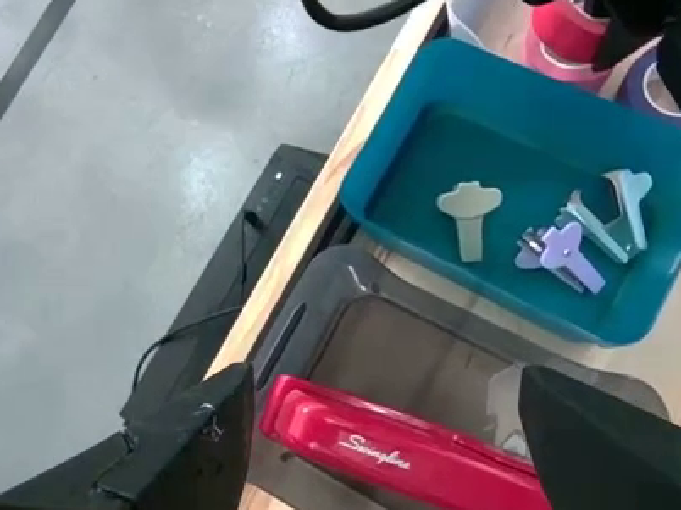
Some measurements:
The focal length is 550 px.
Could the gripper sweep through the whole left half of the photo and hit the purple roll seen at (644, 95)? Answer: no
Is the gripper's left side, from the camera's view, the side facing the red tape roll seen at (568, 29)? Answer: no
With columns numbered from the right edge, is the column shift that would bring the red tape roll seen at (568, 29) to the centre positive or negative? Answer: positive
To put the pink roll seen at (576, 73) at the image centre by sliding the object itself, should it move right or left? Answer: left
